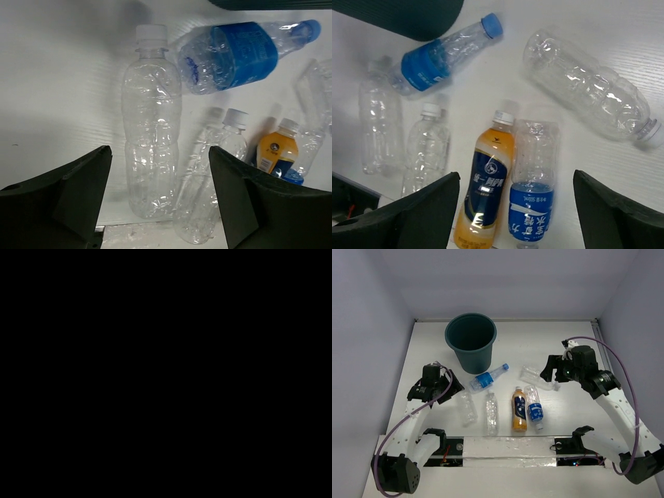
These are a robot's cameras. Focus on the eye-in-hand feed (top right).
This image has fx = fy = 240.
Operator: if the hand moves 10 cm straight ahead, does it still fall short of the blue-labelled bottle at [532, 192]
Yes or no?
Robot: No
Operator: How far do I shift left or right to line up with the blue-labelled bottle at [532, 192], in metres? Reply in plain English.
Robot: The arm's lateral step to align the jaws with the blue-labelled bottle at [532, 192] is 0.016 m to the right.
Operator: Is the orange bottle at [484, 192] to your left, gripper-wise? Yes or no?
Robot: Yes
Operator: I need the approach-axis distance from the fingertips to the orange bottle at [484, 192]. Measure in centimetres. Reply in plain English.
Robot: Depth-wise, along the approach, the orange bottle at [484, 192] lies in front of the fingers by 8.7 cm.
